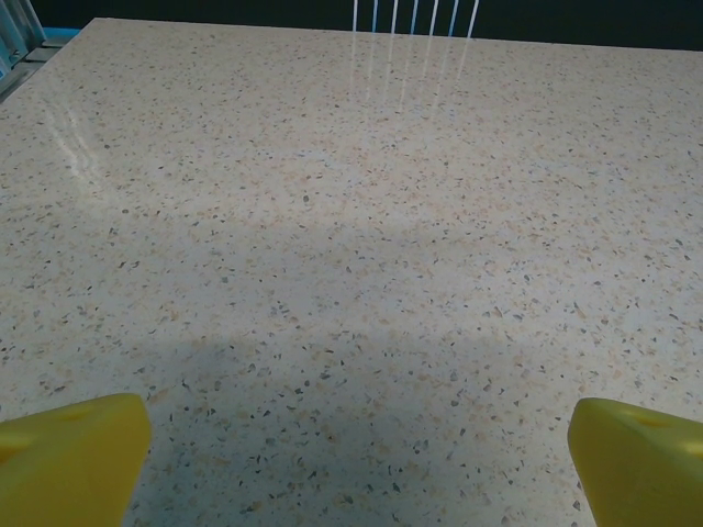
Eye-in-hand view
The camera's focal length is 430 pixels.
closest to cam between the spot at pixel (413, 17) and the spot at pixel (32, 103)?
Answer:
Should be the spot at pixel (32, 103).
closest to cam between the spot at pixel (158, 67) and the spot at pixel (85, 288)?
Answer:
Should be the spot at pixel (85, 288).
closest to cam between the spot at pixel (64, 396) and the spot at pixel (90, 172)?
Answer:
Should be the spot at pixel (64, 396).
